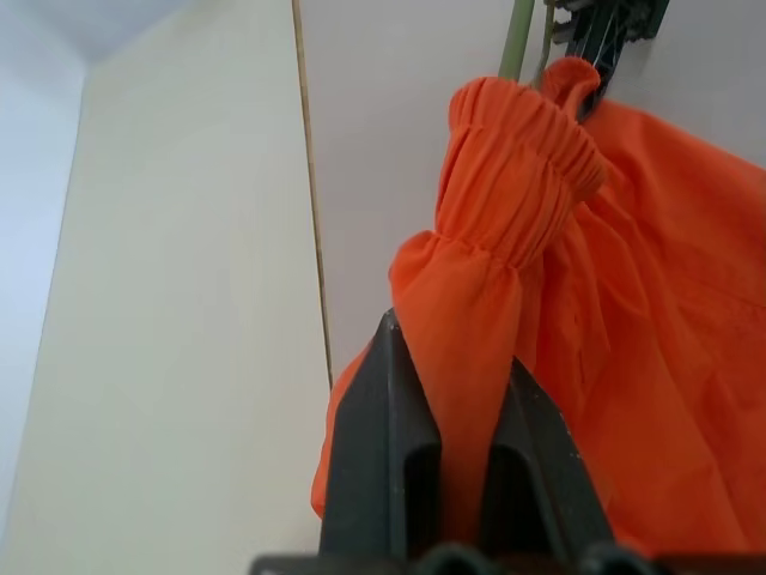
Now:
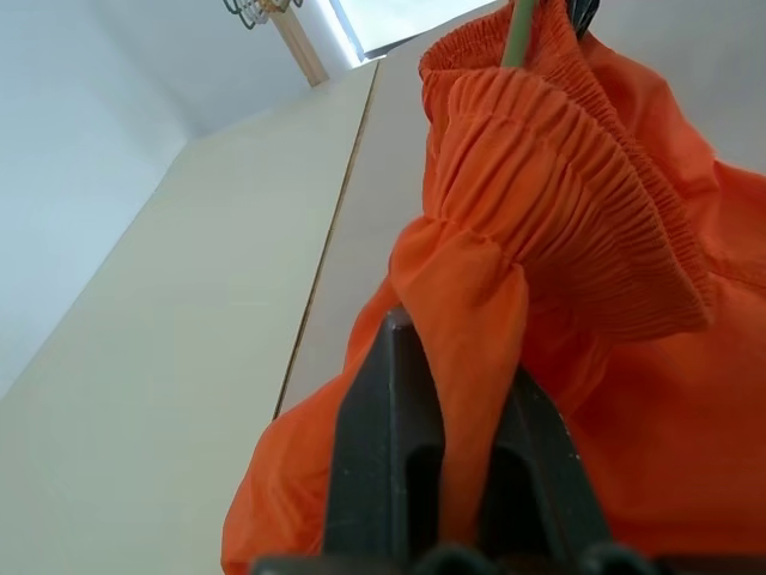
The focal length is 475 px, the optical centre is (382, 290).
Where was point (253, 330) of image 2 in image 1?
[260, 279]
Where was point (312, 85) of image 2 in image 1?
out of view
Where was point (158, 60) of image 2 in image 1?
out of view
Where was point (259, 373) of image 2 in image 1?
[284, 320]
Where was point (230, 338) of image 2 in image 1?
[240, 291]
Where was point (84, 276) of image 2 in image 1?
[39, 254]
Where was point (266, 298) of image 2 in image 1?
[261, 246]
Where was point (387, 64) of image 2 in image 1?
out of view
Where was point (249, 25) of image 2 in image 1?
out of view
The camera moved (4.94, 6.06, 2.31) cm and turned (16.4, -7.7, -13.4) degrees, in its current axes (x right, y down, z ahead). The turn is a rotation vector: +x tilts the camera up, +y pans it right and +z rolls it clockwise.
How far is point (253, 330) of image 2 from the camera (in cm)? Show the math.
Match in image 1: (260, 279)
Lens distortion: small
Corrected for the turn = (260, 279) rotated by (-16.4, 7.7, 13.4) degrees = (314, 394)
Disparity in y = 394 - 330 = 64 px
Pixels from centre = 394 - 290 = 104 px
Depth = (focal length · move down - pixels from centre · move ahead) / disparity = (475 · 6.06 - 104 · 2.31) / 64 = (2878.5 - 240.24) / 64 = 2638.26 / 64 = 41.2 cm
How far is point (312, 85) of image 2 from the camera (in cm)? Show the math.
Match in image 1: out of view, so can't triangulate
Depth by eye ≈ 79.4 cm
